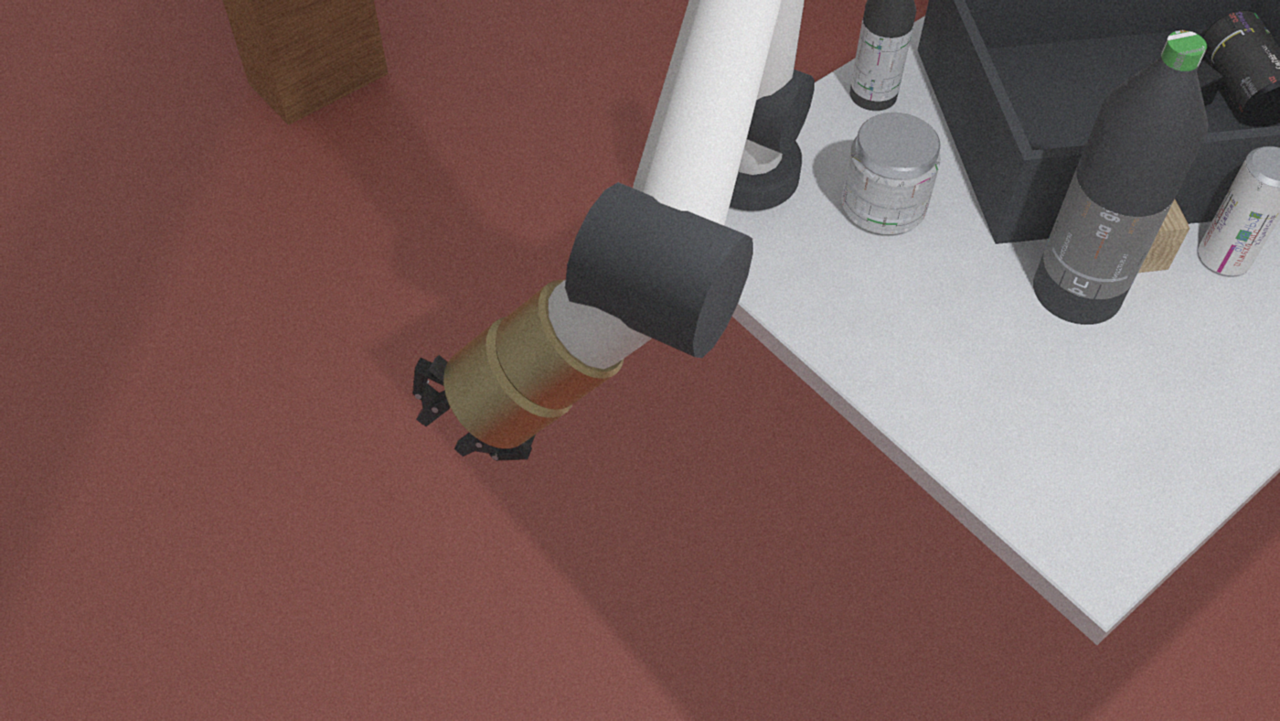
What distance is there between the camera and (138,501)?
6.882ft

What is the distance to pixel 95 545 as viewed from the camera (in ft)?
6.726

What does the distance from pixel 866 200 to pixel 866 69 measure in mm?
185

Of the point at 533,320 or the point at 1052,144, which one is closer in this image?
the point at 533,320

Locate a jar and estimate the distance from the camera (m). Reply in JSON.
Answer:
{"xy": [891, 173], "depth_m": 1.250}

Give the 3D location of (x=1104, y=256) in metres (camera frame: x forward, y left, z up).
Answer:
(1.175, -0.423, 0.095)

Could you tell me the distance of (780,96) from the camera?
1235 mm

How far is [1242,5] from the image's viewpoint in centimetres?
148.9

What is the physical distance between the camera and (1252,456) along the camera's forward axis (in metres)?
1.167

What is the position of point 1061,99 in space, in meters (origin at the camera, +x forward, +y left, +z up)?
(1.438, -0.471, 0.291)

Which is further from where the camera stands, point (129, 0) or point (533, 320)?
point (129, 0)

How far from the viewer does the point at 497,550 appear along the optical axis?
2.050 metres

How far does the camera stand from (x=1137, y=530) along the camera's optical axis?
112.2 centimetres

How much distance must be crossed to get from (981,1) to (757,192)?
1.193ft

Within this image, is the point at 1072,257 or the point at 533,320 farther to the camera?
the point at 1072,257

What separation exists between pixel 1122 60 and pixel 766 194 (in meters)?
0.484

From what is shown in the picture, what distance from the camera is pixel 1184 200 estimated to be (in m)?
1.301

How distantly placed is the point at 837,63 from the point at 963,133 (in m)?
1.418
